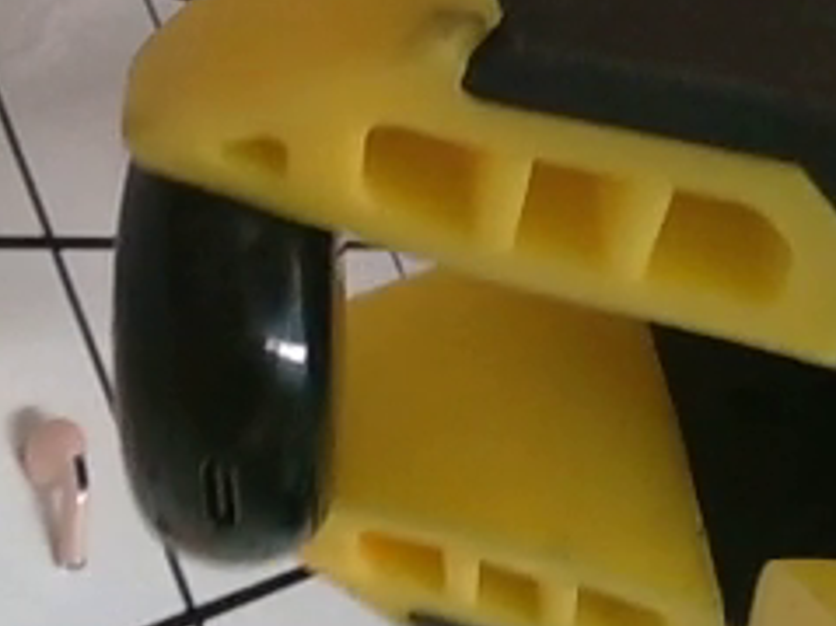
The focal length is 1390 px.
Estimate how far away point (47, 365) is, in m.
0.336
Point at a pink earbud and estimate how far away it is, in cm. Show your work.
Location: (54, 452)
Edges: (54, 417), (54, 550)
Size in pixels = 550 - 417 = 133 px
Actual size: about 2.9 cm
Depth = focal length * actual size / size in pixels = 1390 * 2.9 / 133 = 30.3 cm
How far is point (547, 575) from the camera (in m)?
0.147
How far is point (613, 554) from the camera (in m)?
0.146
